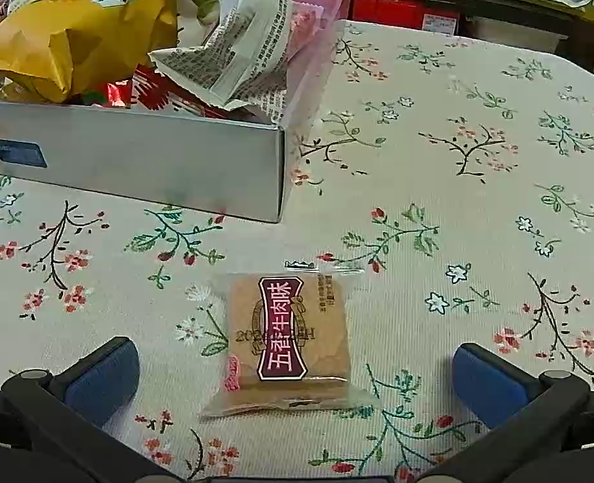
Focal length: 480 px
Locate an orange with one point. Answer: I don't see the orange anywhere in the frame.
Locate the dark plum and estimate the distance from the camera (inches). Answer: I can't see the dark plum here.
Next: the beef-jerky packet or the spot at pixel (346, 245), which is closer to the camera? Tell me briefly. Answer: The beef-jerky packet is the nearer one.
